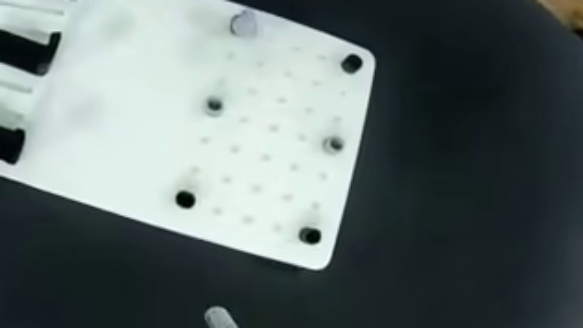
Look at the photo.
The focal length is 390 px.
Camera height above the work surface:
9.7 in.
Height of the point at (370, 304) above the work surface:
0.0 in.
